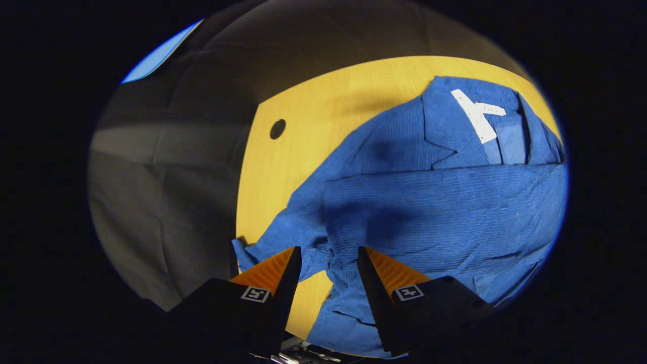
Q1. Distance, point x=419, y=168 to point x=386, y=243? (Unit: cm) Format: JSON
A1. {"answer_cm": 9.7}

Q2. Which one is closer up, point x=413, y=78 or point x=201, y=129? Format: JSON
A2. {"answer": "point x=413, y=78"}

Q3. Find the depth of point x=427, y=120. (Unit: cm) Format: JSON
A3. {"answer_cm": 14.8}

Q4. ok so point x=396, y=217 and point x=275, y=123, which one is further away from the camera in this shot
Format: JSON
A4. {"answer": "point x=275, y=123"}

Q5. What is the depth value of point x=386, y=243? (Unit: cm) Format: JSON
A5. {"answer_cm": 15.2}

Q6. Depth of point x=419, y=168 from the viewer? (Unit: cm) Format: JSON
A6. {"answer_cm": 15.0}

